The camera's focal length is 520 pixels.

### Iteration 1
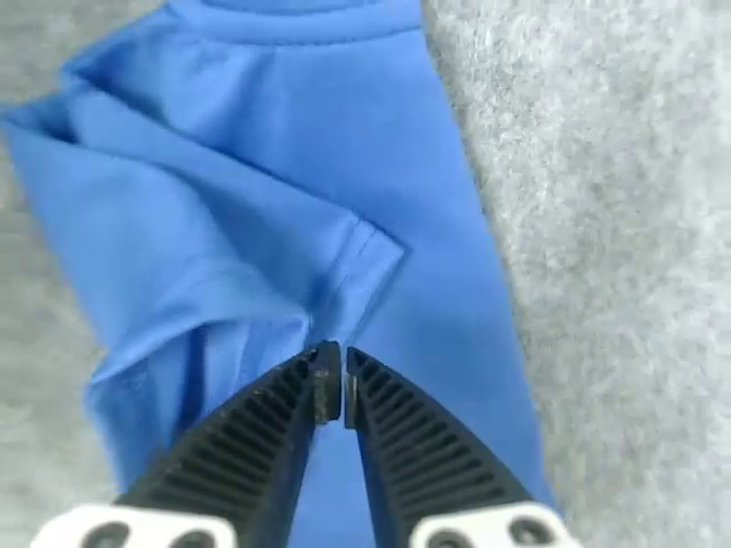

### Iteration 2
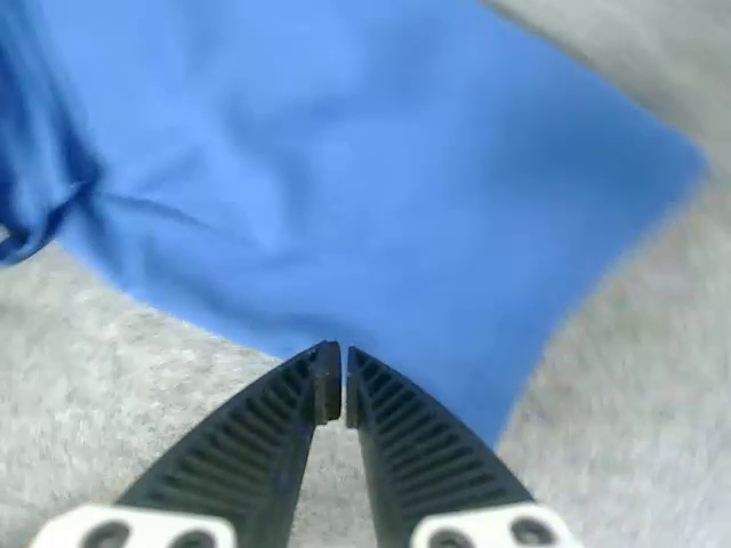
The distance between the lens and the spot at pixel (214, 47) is 18.3 cm.
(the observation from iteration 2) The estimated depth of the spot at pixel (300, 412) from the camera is 10.7 cm.
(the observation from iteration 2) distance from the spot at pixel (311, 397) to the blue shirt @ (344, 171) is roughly 10.7 cm
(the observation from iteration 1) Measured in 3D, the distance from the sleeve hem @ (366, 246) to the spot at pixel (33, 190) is 10.3 cm.
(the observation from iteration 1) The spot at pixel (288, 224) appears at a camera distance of 16.6 cm.
